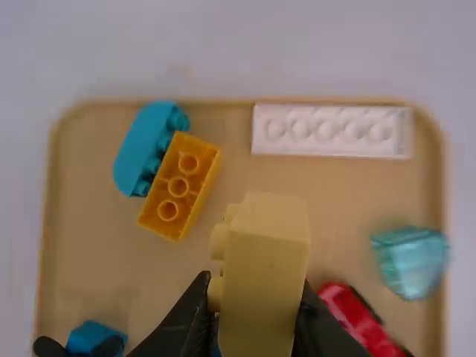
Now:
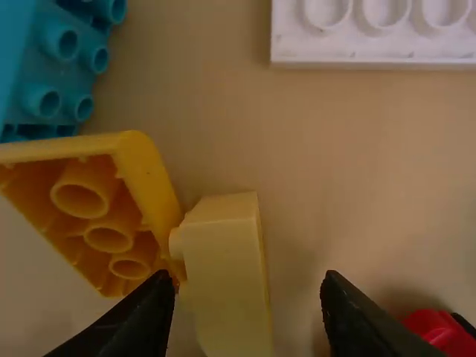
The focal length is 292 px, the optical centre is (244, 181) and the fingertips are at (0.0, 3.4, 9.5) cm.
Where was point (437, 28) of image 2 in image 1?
[327, 140]
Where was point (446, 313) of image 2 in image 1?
[346, 285]
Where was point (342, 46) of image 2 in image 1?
[284, 146]
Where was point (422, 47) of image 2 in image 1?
[319, 148]
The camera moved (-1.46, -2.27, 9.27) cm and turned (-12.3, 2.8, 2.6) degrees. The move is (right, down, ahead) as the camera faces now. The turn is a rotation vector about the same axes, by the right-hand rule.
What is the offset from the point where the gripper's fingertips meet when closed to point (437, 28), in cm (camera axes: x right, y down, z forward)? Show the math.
Match in image 1: (327, 140)
Lens distortion: small
Corrected for the turn = (327, 140) rotated by (12.3, -2.8, -2.6) degrees = (312, 70)
Disparity in x = 312 − 437 = -125 px
Pixels from centre = 312 − 244 = 68 px
Depth = (focal length × move right − pixels from centre × move ahead) / disparity = (292 × (-1.46) − 68 × 9.27) / (-125) = (-426.32 − 630.36) / (-125) = -1056.68 / (-125) = 8.5 cm
Right of the camera = (x − centre x) × depth / focal length = (437 − 244) × 8.5 / 292 = 5.6 cm
Down from the camera = (y − centre y) × depth / focal length = (28 − 181) × 8.5 / 292 = -4.5 cm
Offset = (right, down, depth) − fingertips = (5.6, -4.5, 8.5) − (0.0, 3.4, 9.5) = (5.6, -7.9, -1.0) cm
Between the fingers? no
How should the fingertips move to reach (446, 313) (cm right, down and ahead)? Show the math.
Match in image 1: (346, 285)
Lens distortion: small
Corrected for the turn = (346, 285) rotated by (12.3, -2.8, -2.6) degrees = (329, 213)
Disparity in x = 329 − 446 = -117 px
Pixels from centre = 329 − 244 = 85 px
Depth = (focal length × move right − pixels from centre × move ahead) / disparity = (292 × (-1.46) − 85 × 9.27) / (-117) = (-426.32 − 787.95) / (-117) = -1214.27 / (-117) = 10.4 cm
Right of the camera = (x − centre x) × depth / focal length = (446 − 244) × 10.4 / 292 = 7.2 cm
Down from the camera = (y − centre y) × depth / focal length = (313 − 181) × 10.4 / 292 = 4.7 cm
Offset = (right, down, depth) − fingertips = (7.2, 4.7, 10.4) − (0.0, 3.4, 9.5) = (7.2, 1.3, 0.9) cm
Between the fingers? no
